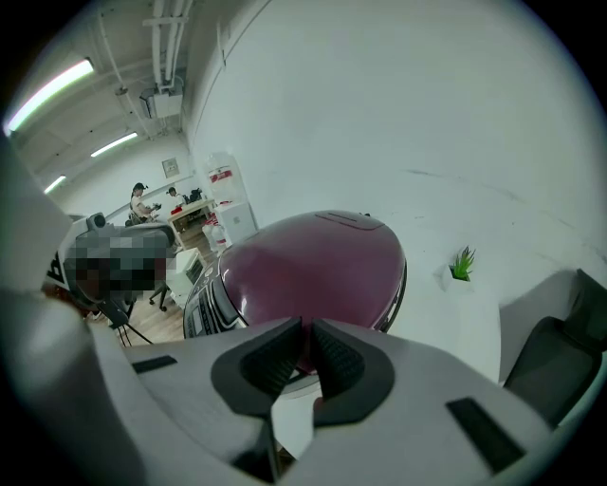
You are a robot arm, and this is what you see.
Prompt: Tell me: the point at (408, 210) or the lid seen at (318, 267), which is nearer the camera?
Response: The lid seen at (318, 267)

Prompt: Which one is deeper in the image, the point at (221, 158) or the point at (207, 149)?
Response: The point at (207, 149)

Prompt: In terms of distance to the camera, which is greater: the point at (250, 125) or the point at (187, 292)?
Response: The point at (187, 292)

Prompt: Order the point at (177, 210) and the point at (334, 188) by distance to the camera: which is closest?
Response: The point at (334, 188)

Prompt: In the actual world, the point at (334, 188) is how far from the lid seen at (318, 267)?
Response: 0.507 metres

